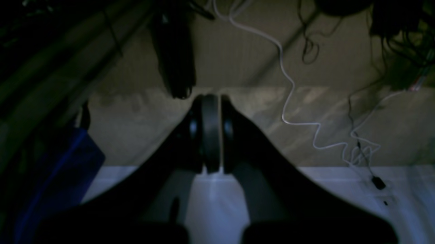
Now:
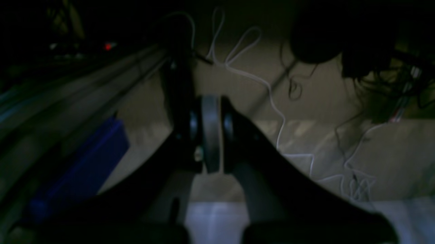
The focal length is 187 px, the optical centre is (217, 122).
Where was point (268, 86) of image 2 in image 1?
[279, 47]
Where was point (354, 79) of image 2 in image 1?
[382, 38]
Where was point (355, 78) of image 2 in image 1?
[384, 37]
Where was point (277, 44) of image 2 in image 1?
out of view
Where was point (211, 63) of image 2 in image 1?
[212, 17]
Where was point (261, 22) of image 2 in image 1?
out of view
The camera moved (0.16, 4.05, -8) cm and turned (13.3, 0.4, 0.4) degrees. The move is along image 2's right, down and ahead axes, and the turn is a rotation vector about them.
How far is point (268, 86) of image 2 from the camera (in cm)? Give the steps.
Match in image 1: (279, 47)
Lens distortion: small
Corrected for the turn = (279, 47) rotated by (-13.3, -0.4, -0.4) degrees = (273, 94)
Shift in y = 94 - 86 = 8 px, too small to triangulate
Estimated depth: about 81.2 cm
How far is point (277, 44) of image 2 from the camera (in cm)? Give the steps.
Match in image 1: out of view, so can't triangulate
Estimated depth: about 72.3 cm
